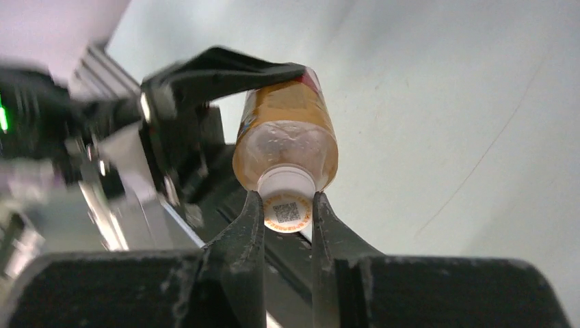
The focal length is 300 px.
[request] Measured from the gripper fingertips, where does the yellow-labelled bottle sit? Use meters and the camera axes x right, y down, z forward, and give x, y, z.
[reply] -0.002, -0.026, 0.012
